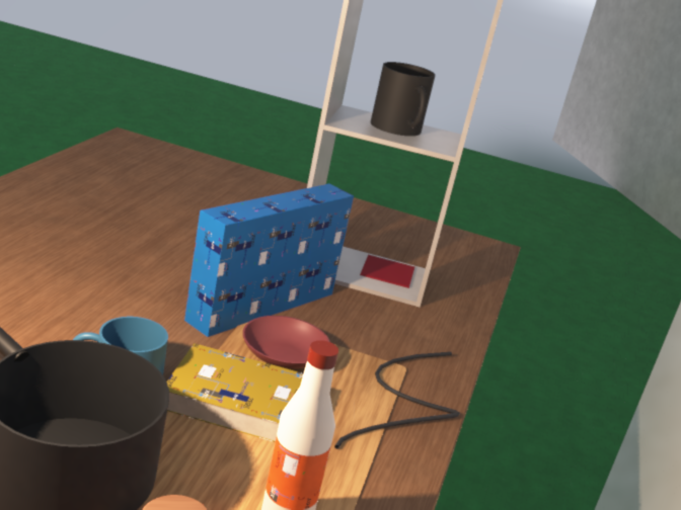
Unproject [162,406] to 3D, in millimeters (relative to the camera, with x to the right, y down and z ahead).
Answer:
(-204, 174, 994)

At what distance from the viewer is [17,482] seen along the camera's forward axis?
886 mm

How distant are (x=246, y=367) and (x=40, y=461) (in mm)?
385

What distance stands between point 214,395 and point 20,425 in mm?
242

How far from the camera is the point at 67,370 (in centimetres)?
104.2

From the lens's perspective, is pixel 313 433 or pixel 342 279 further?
pixel 342 279

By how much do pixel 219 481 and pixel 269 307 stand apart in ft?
1.374

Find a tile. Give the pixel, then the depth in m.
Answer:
(387,271), 1.637 m

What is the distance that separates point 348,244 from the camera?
1.745 m

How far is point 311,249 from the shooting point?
4.687ft

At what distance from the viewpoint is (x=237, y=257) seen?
1.295 meters

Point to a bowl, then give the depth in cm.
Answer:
[282, 340], 134.4 cm

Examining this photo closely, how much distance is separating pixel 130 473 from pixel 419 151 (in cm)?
75.6

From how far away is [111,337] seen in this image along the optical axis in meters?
1.179

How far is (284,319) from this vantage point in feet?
4.455

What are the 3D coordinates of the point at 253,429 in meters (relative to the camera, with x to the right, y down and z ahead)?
(-0.111, 0.225, 1.121)

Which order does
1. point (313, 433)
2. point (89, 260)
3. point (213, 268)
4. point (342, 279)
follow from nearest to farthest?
point (313, 433) < point (213, 268) < point (89, 260) < point (342, 279)

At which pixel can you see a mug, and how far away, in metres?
(402, 98), 1.472 metres

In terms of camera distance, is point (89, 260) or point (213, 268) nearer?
point (213, 268)

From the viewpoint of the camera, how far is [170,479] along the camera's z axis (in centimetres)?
101.8
